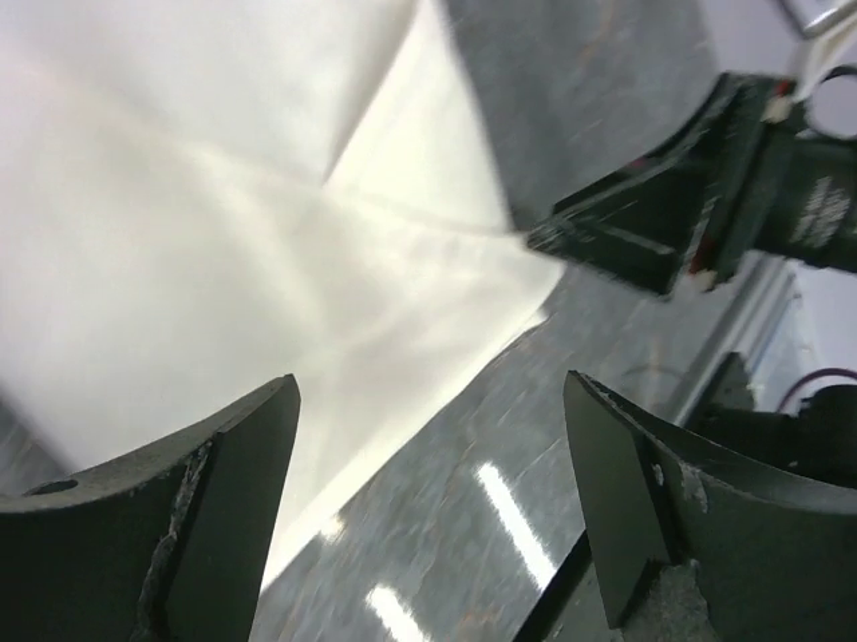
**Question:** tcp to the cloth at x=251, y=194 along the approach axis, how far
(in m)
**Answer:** about 0.100 meters

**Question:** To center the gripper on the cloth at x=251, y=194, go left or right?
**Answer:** left

